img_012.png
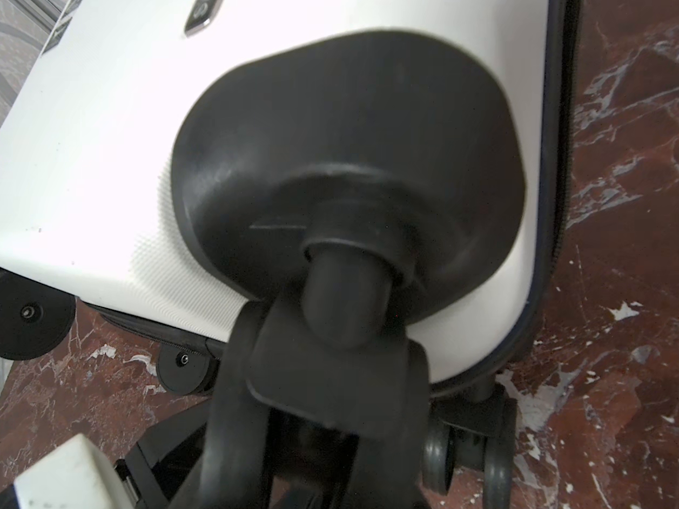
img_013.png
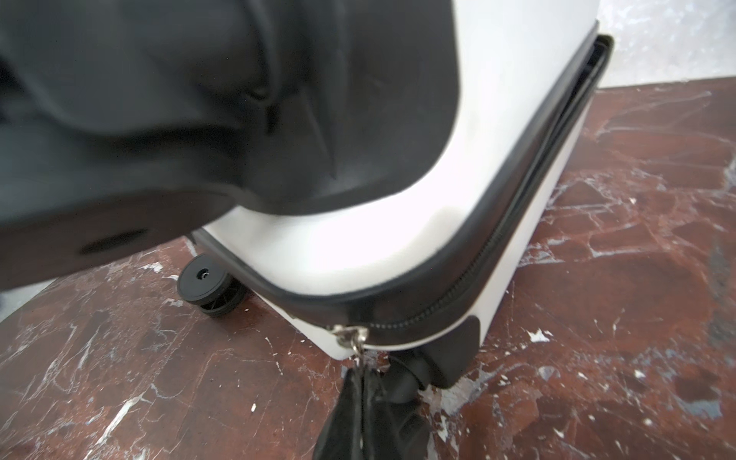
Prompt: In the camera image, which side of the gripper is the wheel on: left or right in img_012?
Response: left

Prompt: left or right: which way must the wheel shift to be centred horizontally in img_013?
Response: right

